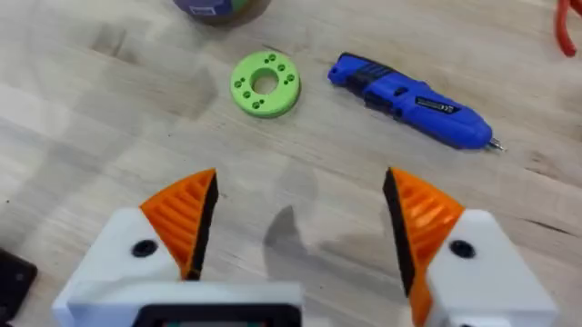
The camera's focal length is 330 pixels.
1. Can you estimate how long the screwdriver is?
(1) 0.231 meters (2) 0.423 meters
1
